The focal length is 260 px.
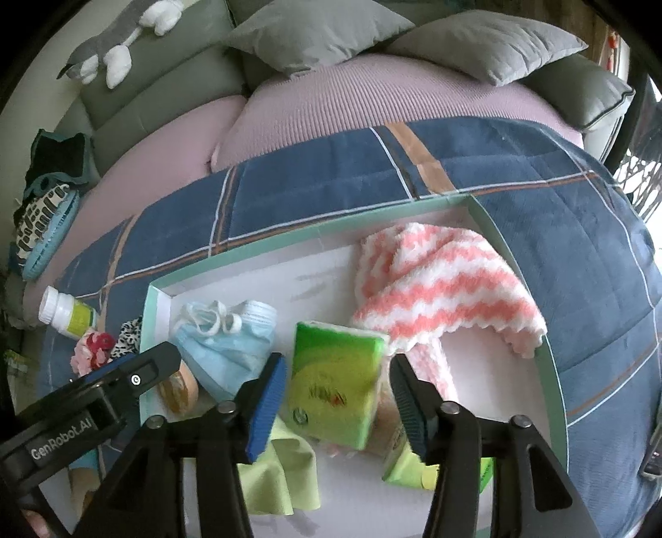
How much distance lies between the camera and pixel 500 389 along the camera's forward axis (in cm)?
13.1

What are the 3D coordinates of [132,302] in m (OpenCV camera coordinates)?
(-0.241, 0.013, 0.231)

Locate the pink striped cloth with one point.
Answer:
(438, 284)

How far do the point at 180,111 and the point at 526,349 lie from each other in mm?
1038

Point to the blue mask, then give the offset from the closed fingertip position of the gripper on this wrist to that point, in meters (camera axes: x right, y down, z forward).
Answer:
(231,343), offset (-0.072, -0.001, 0.032)

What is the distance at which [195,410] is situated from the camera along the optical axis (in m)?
0.156

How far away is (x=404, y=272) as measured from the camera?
5.73 inches

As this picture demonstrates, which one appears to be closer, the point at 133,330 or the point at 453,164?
the point at 133,330

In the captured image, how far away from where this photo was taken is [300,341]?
13.2cm

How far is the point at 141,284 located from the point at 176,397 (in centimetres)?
16.7

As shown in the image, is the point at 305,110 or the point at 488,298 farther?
the point at 305,110

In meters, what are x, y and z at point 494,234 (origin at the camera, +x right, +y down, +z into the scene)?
(0.113, -0.041, 0.153)

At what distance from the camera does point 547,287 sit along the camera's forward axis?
146mm

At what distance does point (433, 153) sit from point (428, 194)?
70mm

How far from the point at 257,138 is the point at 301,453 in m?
0.422

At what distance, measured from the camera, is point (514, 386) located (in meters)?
0.128

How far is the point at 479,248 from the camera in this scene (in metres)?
0.129

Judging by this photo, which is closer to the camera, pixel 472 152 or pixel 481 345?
pixel 481 345

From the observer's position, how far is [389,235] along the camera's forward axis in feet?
0.577

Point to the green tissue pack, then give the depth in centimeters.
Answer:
(334,385), 12.1 centimeters
